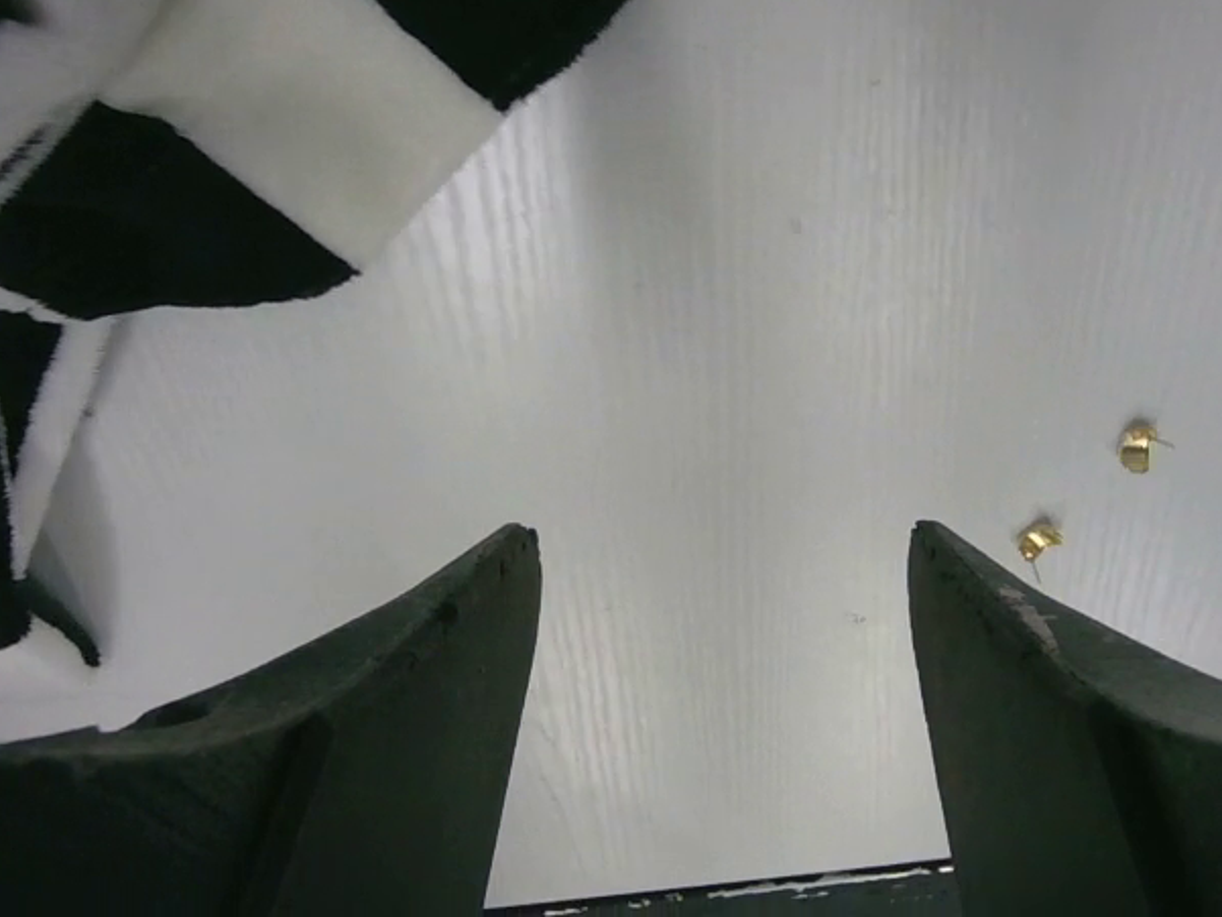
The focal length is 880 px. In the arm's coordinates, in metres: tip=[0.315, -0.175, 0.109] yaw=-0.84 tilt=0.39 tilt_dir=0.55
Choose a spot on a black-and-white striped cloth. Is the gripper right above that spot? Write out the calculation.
Black-and-white striped cloth: at (169, 118)
Spot straight below the gripper: (695, 323)
Error right in the picture ≈ -0.111 m
Error up in the picture ≈ 0.059 m
Picture right, in the arm's axes = (cos(yaw), sin(yaw)) = (cos(-0.84), sin(-0.84)) = (0.667, -0.745)
Picture up, in the arm's axes = (-sin(yaw), cos(yaw)) = (0.745, 0.667)
Move = error right * picture right + error up * picture up = -0.111 * (0.667, -0.745) + 0.059 * (0.745, 0.667) = (-0.030, 0.122) m
Target = tip + move = (0.315, -0.175) + (-0.030, 0.122) = (0.285, -0.053) m
Length of the move = sqrt((-0.030)^2 + 0.122^2) = 0.126 m
Lined up (within 0.02 m)? 0.126 >= 0.02, so no
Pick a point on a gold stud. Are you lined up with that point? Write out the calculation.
Gold stud: at (1139, 438)
Spot straight below the gripper: (695, 323)
Error right in the picture ≈ 0.135 m
Error up in the picture ≈ -0.043 m
Picture right, in the arm's axes = (cos(yaw), sin(yaw)) = (cos(-0.84), sin(-0.84)) = (0.667, -0.745)
Picture up, in the arm's axes = (-sin(yaw), cos(yaw)) = (0.745, 0.667)
Move = error right * picture right + error up * picture up = 0.135 * (0.667, -0.745) + (-0.043) * (0.745, 0.667) = (0.058, -0.129) m
Target = tip + move = (0.315, -0.175) + (0.058, -0.129) = (0.373, -0.304) m
Length of the move = sqrt(0.058^2 + (-0.129)^2) = 0.141 m
Lined up (within 0.02 m)? 0.141 >= 0.02, so no
